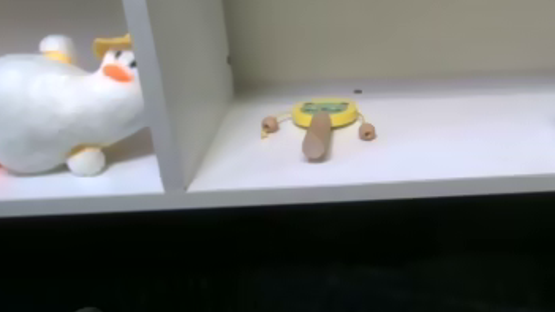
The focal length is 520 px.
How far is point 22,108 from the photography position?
1.121 feet

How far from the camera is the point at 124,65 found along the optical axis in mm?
348

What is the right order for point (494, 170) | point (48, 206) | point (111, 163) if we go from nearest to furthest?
point (494, 170)
point (48, 206)
point (111, 163)

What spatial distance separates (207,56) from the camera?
39.3 cm

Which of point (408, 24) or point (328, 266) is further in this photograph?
point (408, 24)

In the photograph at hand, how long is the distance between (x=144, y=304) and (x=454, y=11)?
1.130 feet

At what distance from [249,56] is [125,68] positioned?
15.8 centimetres

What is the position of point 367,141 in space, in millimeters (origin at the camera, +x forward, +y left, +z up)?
(365, -65, 10)

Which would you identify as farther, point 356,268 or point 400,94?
point 400,94

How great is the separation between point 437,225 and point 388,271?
6.8 cm

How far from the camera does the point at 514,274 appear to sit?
341mm

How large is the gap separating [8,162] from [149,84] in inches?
5.00

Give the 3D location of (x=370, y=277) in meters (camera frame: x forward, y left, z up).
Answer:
(0.363, -0.067, -0.087)

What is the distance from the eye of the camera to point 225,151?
0.377 meters

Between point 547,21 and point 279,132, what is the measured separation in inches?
10.35

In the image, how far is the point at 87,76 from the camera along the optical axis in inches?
13.76

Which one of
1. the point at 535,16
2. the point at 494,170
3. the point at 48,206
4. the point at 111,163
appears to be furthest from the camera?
the point at 535,16

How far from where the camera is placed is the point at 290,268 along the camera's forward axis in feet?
1.267

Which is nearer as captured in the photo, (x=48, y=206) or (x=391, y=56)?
(x=48, y=206)

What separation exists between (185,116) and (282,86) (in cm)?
17.1

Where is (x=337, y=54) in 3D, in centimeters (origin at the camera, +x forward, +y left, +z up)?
(47.3, -5.6, 9.3)

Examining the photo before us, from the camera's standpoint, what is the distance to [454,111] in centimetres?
39.8

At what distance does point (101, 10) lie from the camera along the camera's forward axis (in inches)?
17.62
